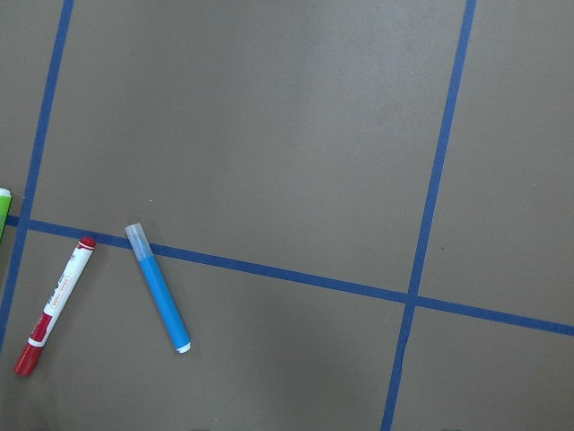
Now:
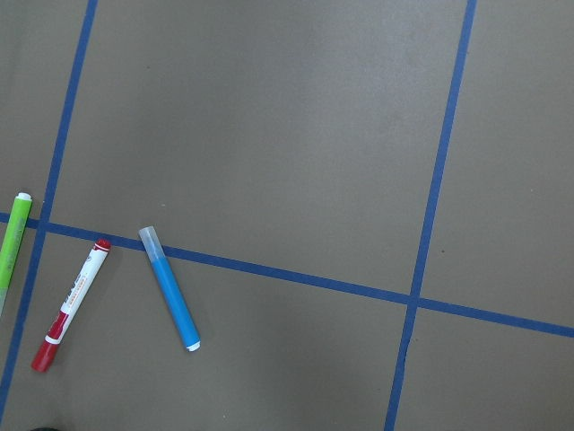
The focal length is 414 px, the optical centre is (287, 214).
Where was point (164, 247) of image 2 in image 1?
[152, 245]
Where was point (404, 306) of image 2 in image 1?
[402, 305]
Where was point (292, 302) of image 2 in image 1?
[286, 301]
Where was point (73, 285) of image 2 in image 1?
[57, 286]
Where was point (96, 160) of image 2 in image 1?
[79, 153]
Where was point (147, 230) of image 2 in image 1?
[134, 227]
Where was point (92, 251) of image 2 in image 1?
[76, 250]
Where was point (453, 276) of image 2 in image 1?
[452, 273]
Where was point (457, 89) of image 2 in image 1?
[459, 78]
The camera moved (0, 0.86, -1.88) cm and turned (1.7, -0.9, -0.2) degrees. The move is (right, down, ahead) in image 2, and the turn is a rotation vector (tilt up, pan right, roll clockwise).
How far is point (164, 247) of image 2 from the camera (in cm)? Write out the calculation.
In image 1: (152, 245)
Lens distortion: small
Without the rotation = (152, 245) rotated by (-1.7, 0.9, 0.2) degrees = (159, 257)
Disparity in y = 257 − 247 = 10 px
Pixels from centre = 257 − 214 = 43 px
Depth = (focal length × move down − pixels from centre × move ahead) / disparity = (414 × 0.86 − 43 × (-1.88)) / 10 = (356.04 − (-80.84)) / 10 = 436.88 / 10 = 43.7 cm
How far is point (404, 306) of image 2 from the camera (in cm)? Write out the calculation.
In image 1: (402, 305)
Lens distortion: small
Without the rotation = (402, 305) rotated by (-1.7, 0.9, 0.2) degrees = (410, 319)
Disparity in y = 319 − 306 = 13 px
Pixels from centre = 319 − 214 = 105 px
Depth = (focal length × move down − pixels from centre × move ahead) / disparity = (414 × 0.86 − 105 × (-1.88)) / 13 = (356.04 − (-197.4)) / 13 = 553.44 / 13 = 42.6 cm
